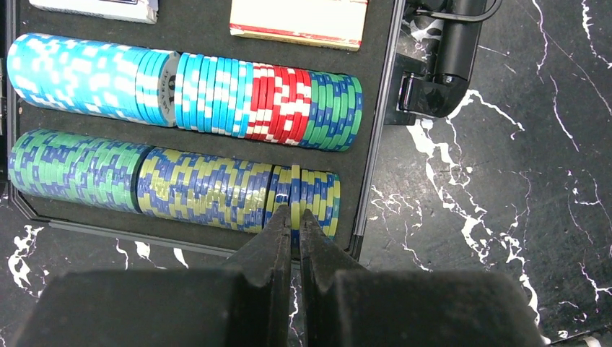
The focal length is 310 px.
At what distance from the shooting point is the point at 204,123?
158 mm

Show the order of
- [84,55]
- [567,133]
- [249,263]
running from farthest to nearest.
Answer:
1. [567,133]
2. [84,55]
3. [249,263]

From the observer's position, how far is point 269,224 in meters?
0.12

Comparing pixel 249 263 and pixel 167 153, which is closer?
pixel 249 263

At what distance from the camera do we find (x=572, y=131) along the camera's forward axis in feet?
0.68

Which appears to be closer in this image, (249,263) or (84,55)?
(249,263)

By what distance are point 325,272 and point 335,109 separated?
0.09m

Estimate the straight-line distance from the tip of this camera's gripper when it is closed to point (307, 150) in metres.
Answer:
0.04

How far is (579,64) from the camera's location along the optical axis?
7.86 inches

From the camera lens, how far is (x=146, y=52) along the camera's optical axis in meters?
0.15

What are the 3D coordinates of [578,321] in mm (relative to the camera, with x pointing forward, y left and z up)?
(224, -202, -105)

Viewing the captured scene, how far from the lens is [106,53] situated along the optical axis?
0.15 m

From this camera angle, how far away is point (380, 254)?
226 millimetres

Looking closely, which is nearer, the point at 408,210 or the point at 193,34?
the point at 193,34

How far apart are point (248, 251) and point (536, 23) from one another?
9.12 inches

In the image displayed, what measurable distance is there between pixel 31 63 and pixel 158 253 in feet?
0.47

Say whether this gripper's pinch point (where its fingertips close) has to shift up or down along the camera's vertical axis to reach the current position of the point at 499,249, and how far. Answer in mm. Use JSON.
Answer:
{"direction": "down", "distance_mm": 34}

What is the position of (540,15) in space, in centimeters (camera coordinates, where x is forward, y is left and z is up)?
(19.7, -15.4, 10.3)

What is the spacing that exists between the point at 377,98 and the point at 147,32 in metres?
0.12

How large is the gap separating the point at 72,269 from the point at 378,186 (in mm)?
245

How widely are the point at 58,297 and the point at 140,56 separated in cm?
15.0

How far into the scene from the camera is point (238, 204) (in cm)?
15.7

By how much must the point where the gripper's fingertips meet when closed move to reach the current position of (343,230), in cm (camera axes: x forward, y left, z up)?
(2.4, -2.6, -1.2)

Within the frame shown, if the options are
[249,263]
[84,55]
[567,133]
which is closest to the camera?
[249,263]

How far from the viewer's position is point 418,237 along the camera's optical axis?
223 mm

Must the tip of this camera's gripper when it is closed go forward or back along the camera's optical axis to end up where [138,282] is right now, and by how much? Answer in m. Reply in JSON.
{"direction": "back", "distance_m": 0.116}

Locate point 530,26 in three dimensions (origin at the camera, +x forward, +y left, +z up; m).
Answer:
(0.198, -0.148, 0.096)
